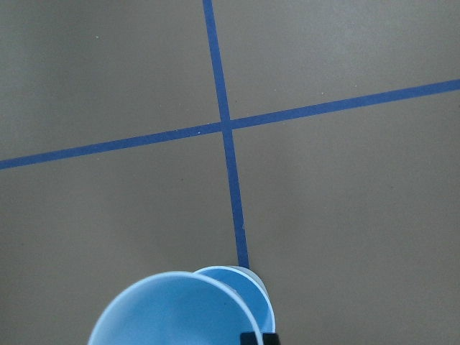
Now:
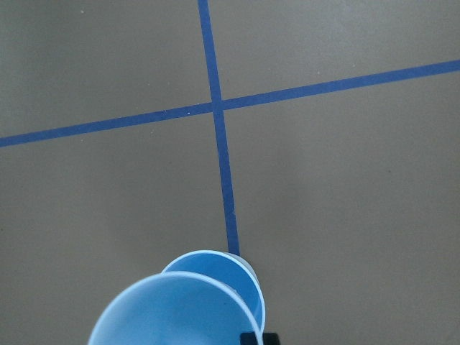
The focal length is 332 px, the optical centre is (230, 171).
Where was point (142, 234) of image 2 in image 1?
[156, 248]
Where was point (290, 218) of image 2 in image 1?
[297, 232]
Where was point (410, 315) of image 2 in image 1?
[413, 326]
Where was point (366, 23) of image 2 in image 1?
[367, 45]
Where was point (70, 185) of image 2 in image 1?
[87, 201]
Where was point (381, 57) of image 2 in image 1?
[382, 77]
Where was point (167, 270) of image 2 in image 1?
hidden
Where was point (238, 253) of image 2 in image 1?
[248, 266]
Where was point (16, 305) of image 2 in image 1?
[36, 316]
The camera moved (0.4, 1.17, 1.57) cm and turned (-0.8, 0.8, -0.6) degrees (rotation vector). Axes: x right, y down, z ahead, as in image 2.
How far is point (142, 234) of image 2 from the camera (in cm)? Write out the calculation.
Match in image 1: (156, 248)
Lens distortion: small
With the camera's turn undone = (156, 248) rotated by (0.8, -0.8, 0.6) degrees = (151, 243)
Disparity in x = 151 - 142 = 9 px, too small to triangulate
Depth by eye: about 31.3 cm
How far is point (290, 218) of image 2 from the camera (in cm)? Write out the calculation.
Match in image 1: (297, 232)
Lens distortion: small
With the camera's turn undone = (297, 232) rotated by (0.8, -0.8, 0.6) degrees = (291, 228)
Disparity in y = 228 - 218 = 10 px
Pixels from centre = 228 - 171 = 57 px
Depth = (focal length * move down - pixels from centre * move ahead) / disparity = (332 * 1.17 - 57 * 1.57) / 10 = (388.44 - 89.49) / 10 = 298.95 / 10 = 29.9 cm
